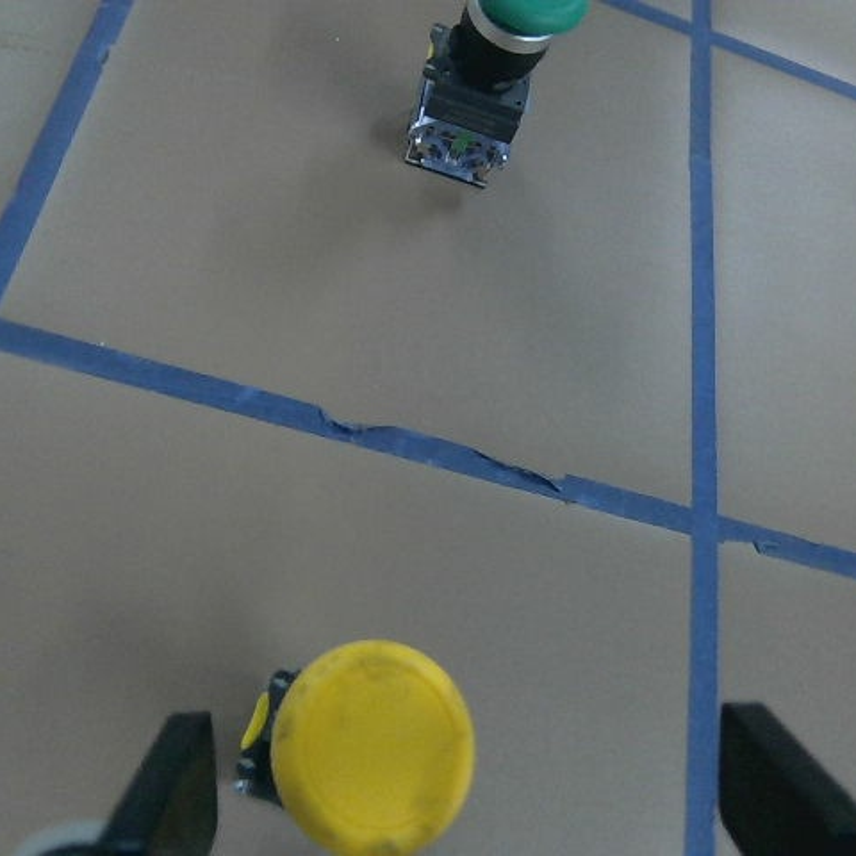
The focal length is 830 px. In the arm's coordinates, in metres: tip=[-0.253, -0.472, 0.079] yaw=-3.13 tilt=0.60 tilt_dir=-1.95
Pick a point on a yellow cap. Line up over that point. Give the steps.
Yellow cap: pixel (373, 735)
Where the gripper would land: (460, 726)
Gap right in the image: about -0.019 m
Gap up in the image: about -0.002 m
Image right, in the arm's axes = (cos(yaw), sin(yaw)) = (cos(-3.13), sin(-3.13)) = (-1.000, -0.012)
Image up, in the arm's axes = (-sin(yaw), cos(yaw)) = (0.012, -1.000)
Move = gap right * image right + gap up * image up = -0.019 * (-1.000, -0.012) + (-0.002) * (0.012, -1.000) = (0.019, 0.002) m
Goal = tip + move = (-0.253, -0.472) + (0.019, 0.002) = (-0.234, -0.470) m
Length of the move = sqrt(0.019^2 + 0.002^2) = 0.019 m
Lined up before the move (within 0.02 m)? 0.019 < 0.02, so yes
